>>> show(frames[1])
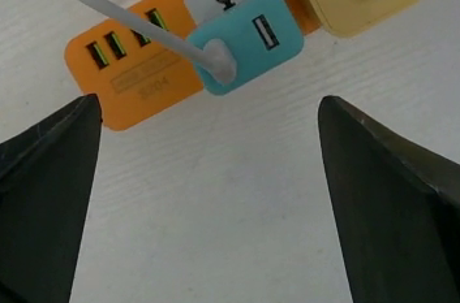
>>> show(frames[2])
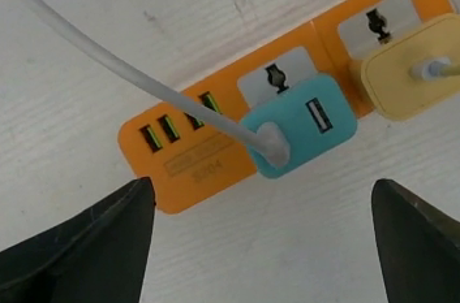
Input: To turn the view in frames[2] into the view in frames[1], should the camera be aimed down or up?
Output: down
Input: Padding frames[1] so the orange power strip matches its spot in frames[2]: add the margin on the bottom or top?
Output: top
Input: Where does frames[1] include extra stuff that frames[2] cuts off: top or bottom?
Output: bottom
